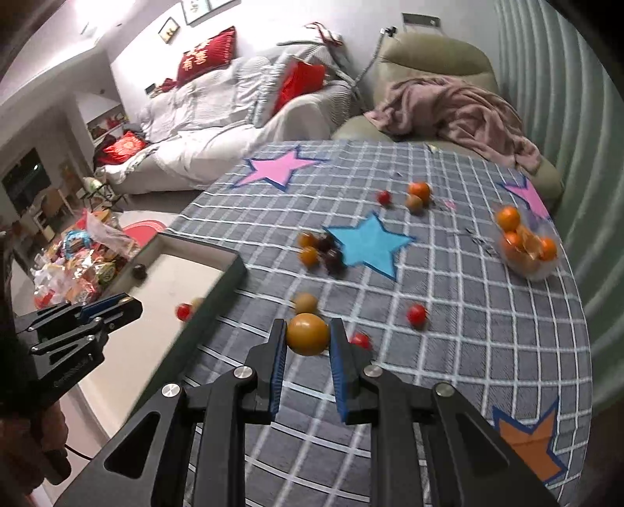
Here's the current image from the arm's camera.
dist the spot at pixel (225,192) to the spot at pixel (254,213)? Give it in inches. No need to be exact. Roughly 5 in in a straight line.
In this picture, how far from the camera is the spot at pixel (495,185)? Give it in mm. It's 369 mm away.
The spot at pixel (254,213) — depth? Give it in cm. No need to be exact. Somewhere near 41 cm.
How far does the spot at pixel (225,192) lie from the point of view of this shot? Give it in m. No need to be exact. About 0.49 m.
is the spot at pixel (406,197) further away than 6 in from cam Yep.
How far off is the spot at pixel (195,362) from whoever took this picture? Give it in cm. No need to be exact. The camera is 23 cm from the spot at pixel (195,362).
